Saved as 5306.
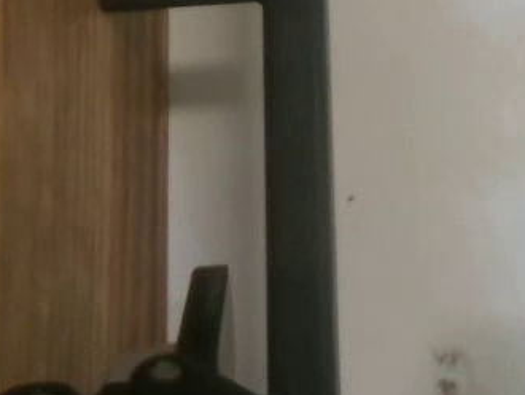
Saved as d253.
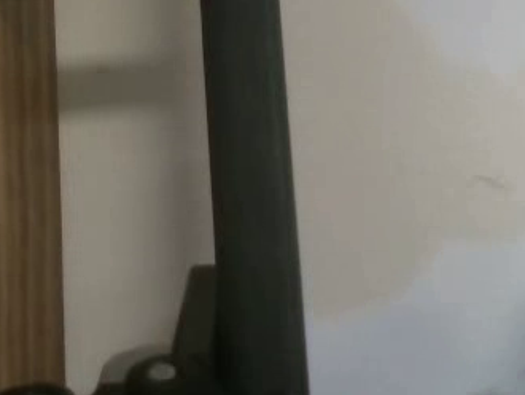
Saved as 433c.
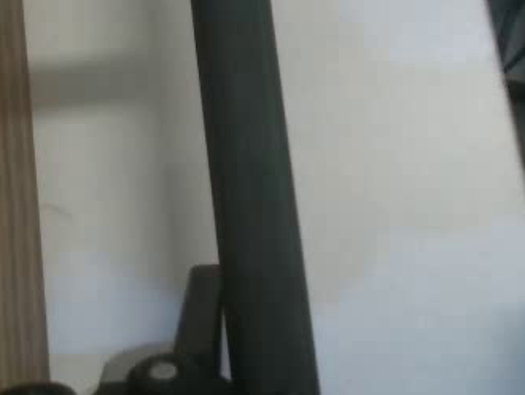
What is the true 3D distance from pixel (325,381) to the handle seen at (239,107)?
10.1 cm

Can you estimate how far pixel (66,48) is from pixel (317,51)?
6.6 cm

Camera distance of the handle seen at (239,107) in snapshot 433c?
15.9 cm

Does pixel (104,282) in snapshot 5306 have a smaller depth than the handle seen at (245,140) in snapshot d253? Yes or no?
no

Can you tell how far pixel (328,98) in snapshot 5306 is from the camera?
21.7 cm

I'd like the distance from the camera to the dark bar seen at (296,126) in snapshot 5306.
21.0 cm

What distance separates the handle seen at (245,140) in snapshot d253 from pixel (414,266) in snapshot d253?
8.9 cm

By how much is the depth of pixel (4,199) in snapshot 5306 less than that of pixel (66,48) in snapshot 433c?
7.1 cm

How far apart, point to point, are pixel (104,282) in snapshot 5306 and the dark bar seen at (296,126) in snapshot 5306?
6.0 cm

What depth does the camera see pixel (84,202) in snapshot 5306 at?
21.7 cm

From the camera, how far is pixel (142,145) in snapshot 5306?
26.4 cm

